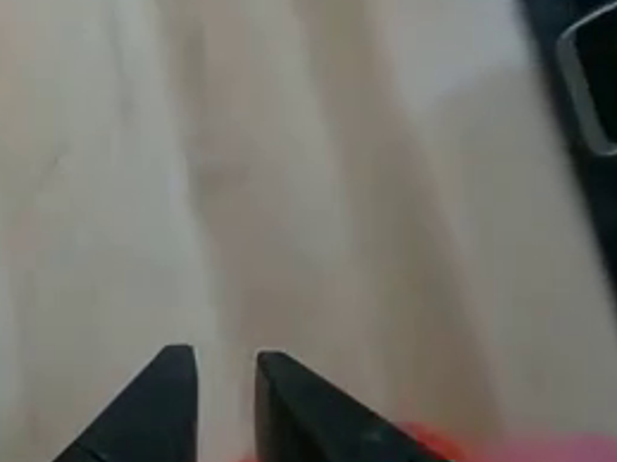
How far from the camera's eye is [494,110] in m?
0.222

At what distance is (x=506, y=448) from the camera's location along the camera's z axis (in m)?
0.191

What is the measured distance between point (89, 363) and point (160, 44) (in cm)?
6.9

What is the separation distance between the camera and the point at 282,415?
0.293 feet

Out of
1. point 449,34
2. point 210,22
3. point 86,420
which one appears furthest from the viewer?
point 449,34

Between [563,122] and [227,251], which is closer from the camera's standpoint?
[227,251]

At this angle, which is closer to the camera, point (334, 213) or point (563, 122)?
point (334, 213)

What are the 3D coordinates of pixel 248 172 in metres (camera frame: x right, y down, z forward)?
(-0.013, -0.012, 0.166)

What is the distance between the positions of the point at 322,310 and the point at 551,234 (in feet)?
0.273

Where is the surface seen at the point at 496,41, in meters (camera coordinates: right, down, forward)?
(0.051, -0.053, 0.231)

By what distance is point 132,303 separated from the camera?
0.464ft

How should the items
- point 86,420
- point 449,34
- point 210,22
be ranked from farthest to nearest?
point 449,34, point 210,22, point 86,420

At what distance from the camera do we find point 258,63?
176 mm

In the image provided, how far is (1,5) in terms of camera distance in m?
0.140

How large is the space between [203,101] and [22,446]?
0.263 ft

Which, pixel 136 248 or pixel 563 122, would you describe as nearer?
pixel 136 248

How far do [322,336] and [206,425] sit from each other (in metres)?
0.034

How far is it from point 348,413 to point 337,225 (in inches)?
3.71

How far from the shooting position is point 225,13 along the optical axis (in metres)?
0.174

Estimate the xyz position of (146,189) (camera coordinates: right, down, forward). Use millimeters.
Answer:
(-32, -8, 150)

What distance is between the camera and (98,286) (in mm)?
138

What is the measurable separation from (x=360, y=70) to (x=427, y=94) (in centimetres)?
2.2

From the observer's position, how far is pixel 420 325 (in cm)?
18.5
